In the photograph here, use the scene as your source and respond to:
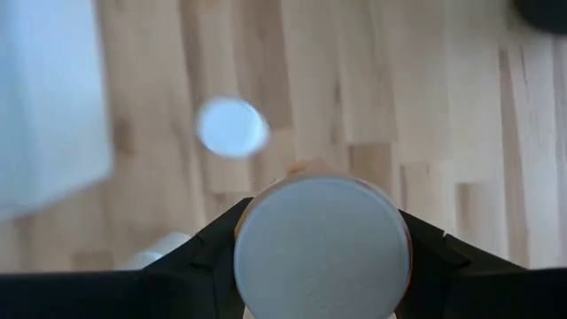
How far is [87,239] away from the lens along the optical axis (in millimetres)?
262

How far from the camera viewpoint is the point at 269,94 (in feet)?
0.819

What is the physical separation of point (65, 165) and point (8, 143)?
2.12 inches

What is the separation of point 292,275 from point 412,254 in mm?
31

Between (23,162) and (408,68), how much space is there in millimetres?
352

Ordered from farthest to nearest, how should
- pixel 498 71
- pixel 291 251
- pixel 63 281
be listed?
pixel 498 71
pixel 291 251
pixel 63 281

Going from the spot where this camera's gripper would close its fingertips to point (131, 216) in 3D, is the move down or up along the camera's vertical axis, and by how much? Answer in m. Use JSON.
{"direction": "down", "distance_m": 0.033}

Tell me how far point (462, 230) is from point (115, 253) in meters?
0.314

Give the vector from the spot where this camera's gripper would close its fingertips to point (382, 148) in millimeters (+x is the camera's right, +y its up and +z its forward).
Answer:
(71, 29, 140)

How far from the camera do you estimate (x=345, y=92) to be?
0.810ft

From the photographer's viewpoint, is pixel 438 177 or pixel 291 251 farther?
pixel 438 177

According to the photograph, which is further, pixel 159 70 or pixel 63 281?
pixel 159 70

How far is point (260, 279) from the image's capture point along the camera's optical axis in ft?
0.224

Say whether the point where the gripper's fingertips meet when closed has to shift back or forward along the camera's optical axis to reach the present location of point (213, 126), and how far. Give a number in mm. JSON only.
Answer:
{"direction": "forward", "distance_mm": 70}

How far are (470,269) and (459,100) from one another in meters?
0.230

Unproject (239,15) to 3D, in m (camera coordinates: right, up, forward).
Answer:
(-0.042, 0.125, 0.246)

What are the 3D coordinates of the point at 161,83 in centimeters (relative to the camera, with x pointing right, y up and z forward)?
(-11.1, 6.8, 25.2)

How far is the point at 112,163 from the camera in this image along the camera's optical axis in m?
0.256

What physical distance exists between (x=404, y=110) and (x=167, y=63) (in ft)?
0.689

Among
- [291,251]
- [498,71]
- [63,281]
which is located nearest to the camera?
[63,281]

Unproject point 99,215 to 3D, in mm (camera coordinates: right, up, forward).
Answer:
(-172, -51, 260)

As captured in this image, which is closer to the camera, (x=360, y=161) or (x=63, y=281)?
(x=63, y=281)

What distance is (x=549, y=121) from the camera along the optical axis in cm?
24.3

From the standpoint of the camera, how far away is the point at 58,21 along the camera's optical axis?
0.248m

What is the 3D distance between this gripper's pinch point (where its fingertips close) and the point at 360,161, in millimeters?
152

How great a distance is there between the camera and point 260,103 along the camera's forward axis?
250 millimetres

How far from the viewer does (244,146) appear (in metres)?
0.181
